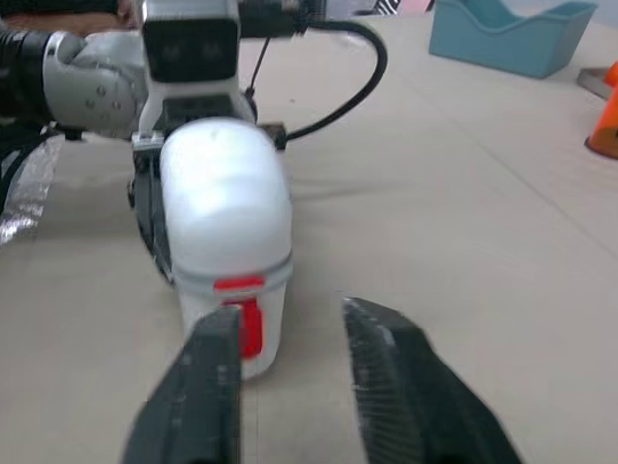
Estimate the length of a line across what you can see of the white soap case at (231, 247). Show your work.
Actual size: about 4.2 cm
Opposite edges: (170, 255), (291, 241)
Size in the image = sqrt((291 - 170)^2 + (255 - 241)^2) = 122 px
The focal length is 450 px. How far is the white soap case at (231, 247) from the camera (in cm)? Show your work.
Depth = focal length * actual size / size in the image = 450 * 4.2 / 122 = 15.5 cm
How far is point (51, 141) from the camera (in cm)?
40.8
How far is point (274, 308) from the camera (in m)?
0.171
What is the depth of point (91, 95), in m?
0.274
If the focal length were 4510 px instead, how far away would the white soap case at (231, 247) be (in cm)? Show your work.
Depth = focal length * actual size / size in the image = 4510 * 4.2 / 122 = 155.3 cm
